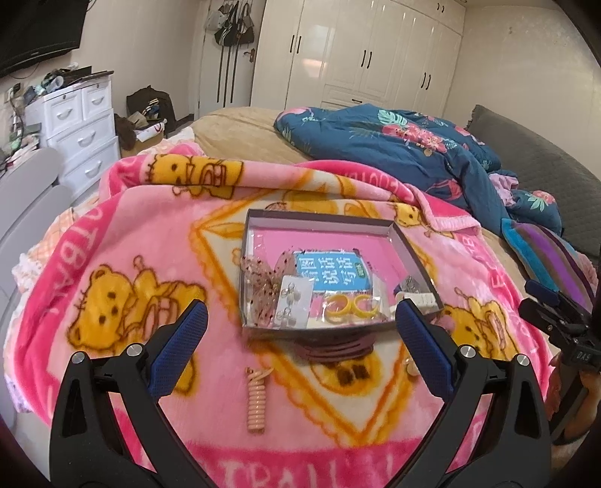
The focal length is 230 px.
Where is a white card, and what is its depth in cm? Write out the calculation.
Pixel: (295, 298)
Edge pixels: (278, 300), (310, 305)
Span in pixels = √((310 - 278)² + (305 - 300)²) = 32 px
Real span ≈ 4.0 cm
Distance from the camera = focal length · real span / span in pixels = 230 · 4.0 / 32 = 28.8 cm
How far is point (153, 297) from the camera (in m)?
0.268
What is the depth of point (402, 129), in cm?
62.8
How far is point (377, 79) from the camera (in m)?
2.073
